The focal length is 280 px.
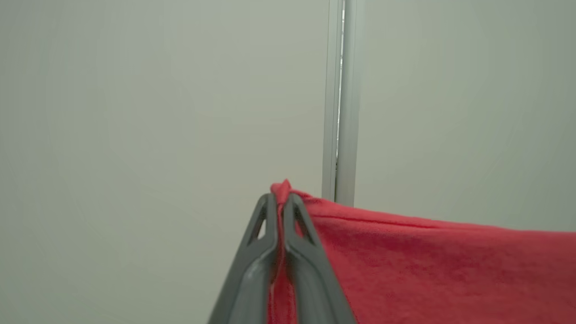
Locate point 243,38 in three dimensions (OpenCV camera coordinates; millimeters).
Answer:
(-84, -237, 548)

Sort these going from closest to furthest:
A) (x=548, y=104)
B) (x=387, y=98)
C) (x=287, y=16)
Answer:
(x=287, y=16)
(x=387, y=98)
(x=548, y=104)

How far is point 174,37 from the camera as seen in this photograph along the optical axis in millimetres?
511

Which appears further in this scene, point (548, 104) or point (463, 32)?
point (548, 104)

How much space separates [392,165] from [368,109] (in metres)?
0.14

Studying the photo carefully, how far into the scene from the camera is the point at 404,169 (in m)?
0.64

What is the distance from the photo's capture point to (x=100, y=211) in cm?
47.4

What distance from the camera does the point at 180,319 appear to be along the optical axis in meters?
0.51

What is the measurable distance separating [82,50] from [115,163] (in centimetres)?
19.5

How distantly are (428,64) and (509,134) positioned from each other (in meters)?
0.31

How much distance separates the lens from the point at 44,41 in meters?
0.45

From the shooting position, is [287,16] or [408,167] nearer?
[287,16]

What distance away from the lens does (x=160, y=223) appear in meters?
0.50

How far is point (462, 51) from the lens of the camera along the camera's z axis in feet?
2.21

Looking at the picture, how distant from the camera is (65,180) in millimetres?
459

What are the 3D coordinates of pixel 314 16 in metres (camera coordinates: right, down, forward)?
(0.056, -0.299, 0.588)

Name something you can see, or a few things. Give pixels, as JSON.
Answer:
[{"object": "garment", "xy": [462, 294]}]

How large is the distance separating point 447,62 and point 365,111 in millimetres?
246
